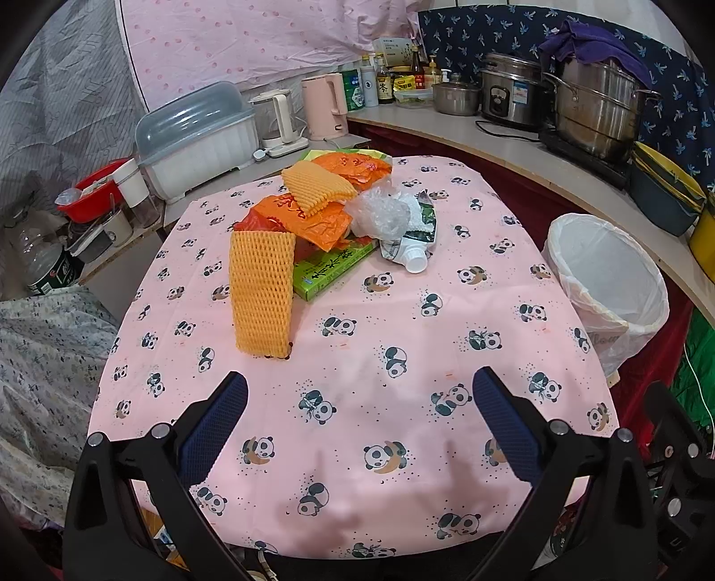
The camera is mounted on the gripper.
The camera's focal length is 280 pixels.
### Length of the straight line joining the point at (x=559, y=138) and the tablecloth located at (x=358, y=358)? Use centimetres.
about 76.8 centimetres

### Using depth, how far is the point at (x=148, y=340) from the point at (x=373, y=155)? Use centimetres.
about 47.1 centimetres

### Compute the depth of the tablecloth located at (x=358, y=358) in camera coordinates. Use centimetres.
about 26.5 centimetres

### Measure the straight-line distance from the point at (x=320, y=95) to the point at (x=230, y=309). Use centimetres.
about 79.4 centimetres

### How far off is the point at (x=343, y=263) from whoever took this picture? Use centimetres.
about 33.4 centimetres

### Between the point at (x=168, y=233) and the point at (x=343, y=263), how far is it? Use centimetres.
about 59.8 centimetres

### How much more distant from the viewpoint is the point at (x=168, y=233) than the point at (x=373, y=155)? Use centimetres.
about 18.4 centimetres

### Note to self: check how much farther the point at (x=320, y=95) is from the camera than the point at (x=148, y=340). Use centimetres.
about 43.4 centimetres

